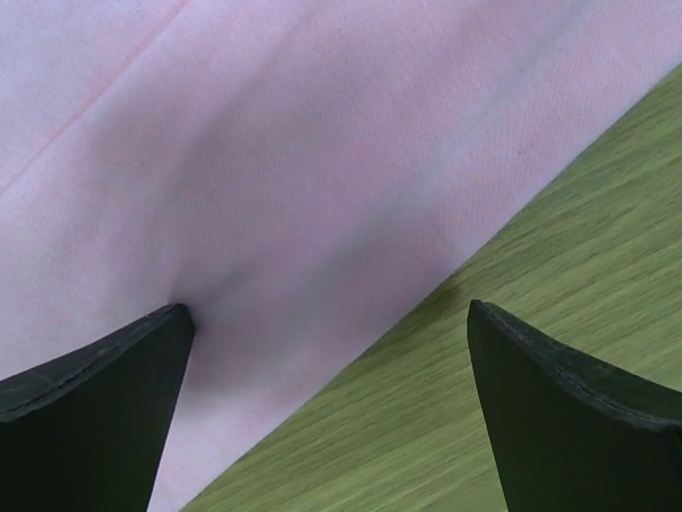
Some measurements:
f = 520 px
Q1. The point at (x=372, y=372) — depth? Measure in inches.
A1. About 6.7 in.

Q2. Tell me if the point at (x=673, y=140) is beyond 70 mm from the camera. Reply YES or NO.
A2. YES

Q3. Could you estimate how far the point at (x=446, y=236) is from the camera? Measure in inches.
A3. The depth is 5.9 in.

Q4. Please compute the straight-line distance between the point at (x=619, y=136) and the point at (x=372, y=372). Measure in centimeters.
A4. Best guess: 10.2 cm.

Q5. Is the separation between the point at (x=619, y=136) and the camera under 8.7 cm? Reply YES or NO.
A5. NO

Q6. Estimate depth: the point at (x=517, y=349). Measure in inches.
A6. Roughly 4.2 in from the viewpoint.

